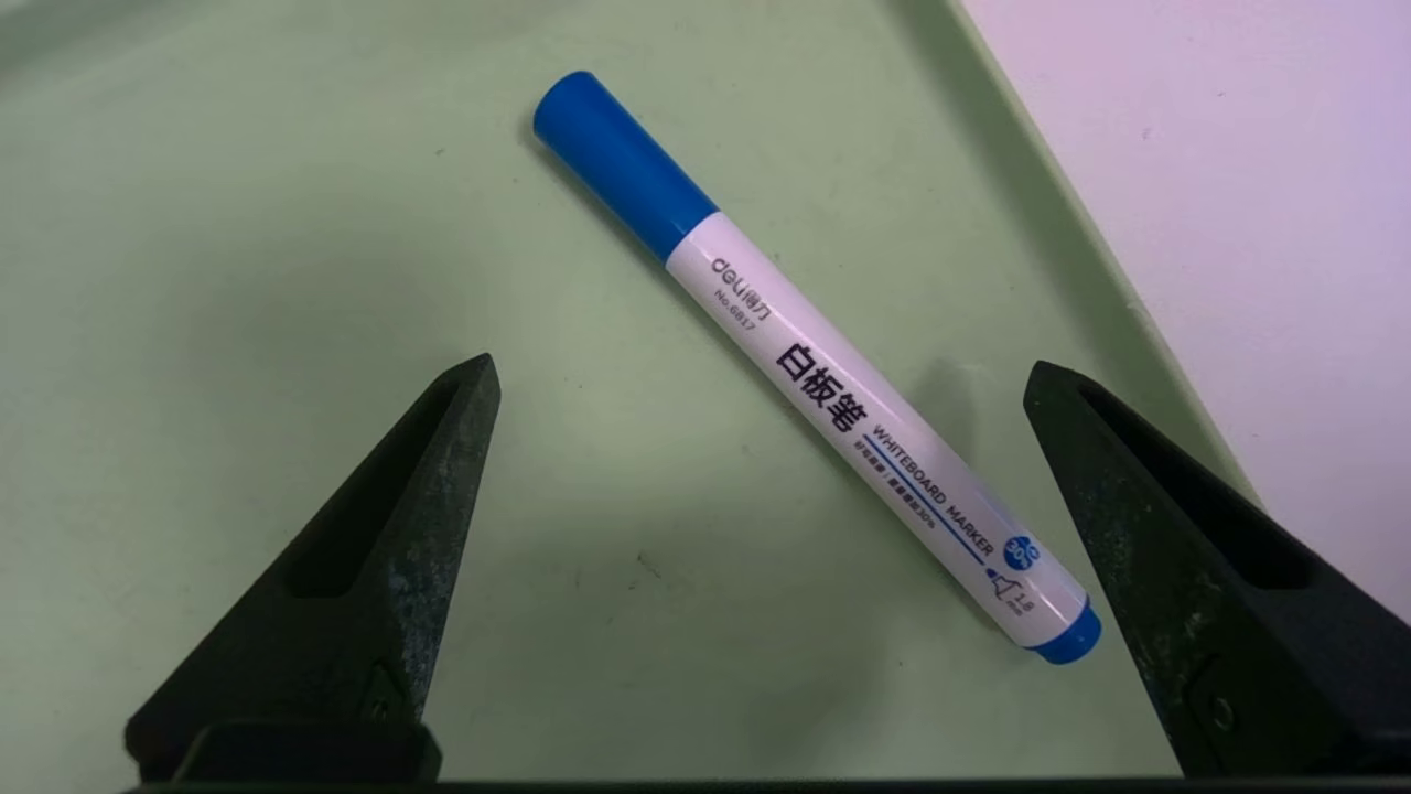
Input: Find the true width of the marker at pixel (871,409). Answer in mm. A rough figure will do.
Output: 16
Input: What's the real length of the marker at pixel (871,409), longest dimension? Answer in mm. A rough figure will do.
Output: 145
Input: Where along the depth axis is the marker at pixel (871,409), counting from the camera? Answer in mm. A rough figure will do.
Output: 130
